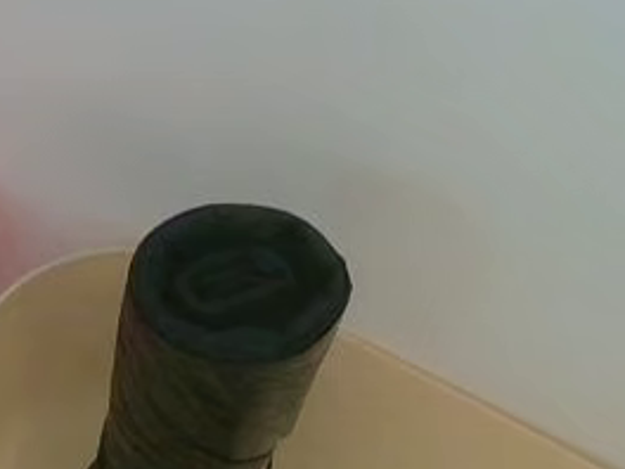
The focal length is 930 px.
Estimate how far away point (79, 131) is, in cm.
29.6
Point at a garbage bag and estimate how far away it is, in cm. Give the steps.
Location: (207, 406)
Endpoints: (113, 375), (282, 442)
Span in pixels = sqrt((282 - 113)^2 + (442 - 375)^2) = 182 px
Physical span ≈ 4.4 cm
Depth = focal length * physical span / span in pixels = 930 * 4.4 / 182 = 22.5 cm
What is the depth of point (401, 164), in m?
0.24
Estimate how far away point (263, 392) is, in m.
0.20
